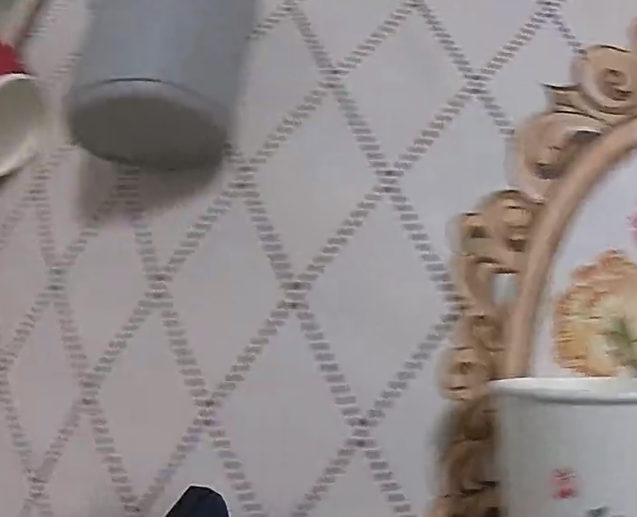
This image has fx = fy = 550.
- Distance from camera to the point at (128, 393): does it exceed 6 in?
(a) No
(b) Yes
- b
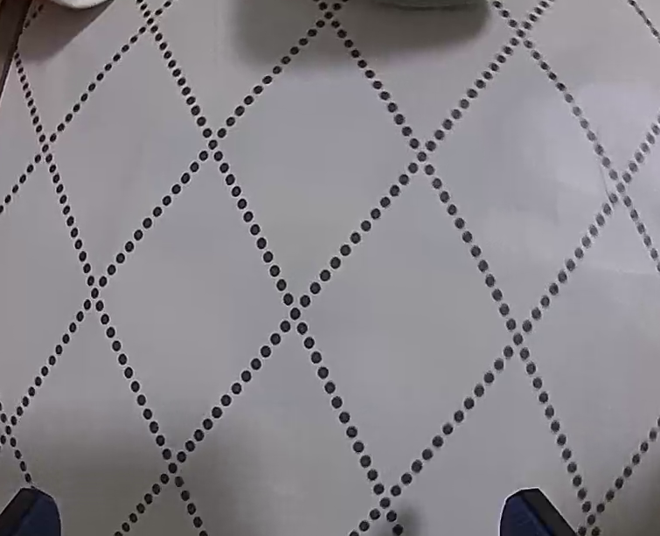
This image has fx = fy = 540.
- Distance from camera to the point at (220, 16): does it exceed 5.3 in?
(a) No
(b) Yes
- b
